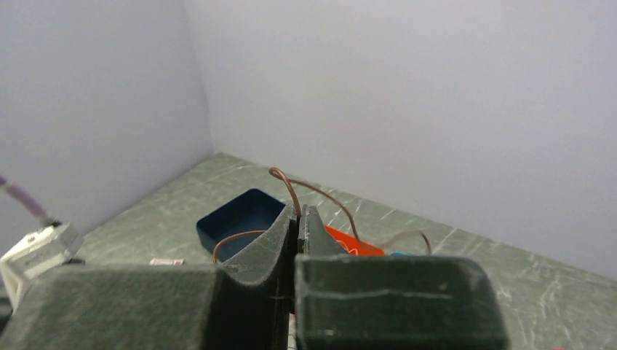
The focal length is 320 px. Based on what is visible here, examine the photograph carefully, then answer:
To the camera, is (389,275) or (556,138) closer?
(389,275)

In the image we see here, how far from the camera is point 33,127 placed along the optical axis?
642mm

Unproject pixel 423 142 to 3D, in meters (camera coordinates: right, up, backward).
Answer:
(0.243, 0.069, -0.700)

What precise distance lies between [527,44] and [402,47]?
0.693ft

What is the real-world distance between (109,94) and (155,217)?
32.1 cm

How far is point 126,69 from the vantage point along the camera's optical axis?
774 millimetres

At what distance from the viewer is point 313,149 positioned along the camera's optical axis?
0.877 metres

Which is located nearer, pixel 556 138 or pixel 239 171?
pixel 556 138

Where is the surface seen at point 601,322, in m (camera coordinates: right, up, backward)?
(0.508, -0.263, -0.554)

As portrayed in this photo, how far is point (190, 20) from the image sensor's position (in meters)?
0.883

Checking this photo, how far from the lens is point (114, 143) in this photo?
2.609ft

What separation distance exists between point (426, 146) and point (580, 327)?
1.389 feet

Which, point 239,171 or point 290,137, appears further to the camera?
point 239,171

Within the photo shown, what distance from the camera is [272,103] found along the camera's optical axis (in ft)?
2.865

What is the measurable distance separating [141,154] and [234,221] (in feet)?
1.107

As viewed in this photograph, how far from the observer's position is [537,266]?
0.657m

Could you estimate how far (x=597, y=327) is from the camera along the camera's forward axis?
0.546 metres
